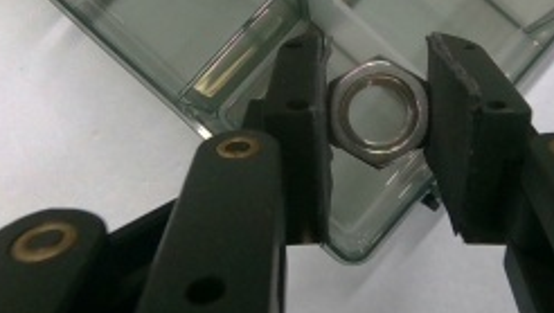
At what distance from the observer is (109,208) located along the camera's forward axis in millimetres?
176

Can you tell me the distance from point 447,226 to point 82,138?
12.8 cm

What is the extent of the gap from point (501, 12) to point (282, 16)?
0.079 meters

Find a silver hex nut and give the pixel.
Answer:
(381, 113)

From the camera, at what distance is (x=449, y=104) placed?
0.089 m

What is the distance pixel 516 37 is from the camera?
0.160 meters

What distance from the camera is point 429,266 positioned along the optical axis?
16.3cm

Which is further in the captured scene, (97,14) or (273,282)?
(97,14)

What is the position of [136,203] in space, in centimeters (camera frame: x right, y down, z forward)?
(-4.6, 1.6, 17.5)

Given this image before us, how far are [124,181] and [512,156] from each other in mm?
133

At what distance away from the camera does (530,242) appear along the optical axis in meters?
0.077

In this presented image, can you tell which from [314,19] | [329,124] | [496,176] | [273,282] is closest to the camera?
[273,282]

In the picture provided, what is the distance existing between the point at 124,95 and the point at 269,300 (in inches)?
5.37

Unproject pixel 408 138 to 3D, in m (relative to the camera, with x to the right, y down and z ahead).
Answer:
(0.028, -0.004, 0.099)

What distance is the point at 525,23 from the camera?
155 millimetres

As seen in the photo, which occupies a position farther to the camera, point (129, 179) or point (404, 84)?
point (129, 179)

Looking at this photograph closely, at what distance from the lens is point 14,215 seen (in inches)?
7.05

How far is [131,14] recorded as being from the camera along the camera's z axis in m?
0.176
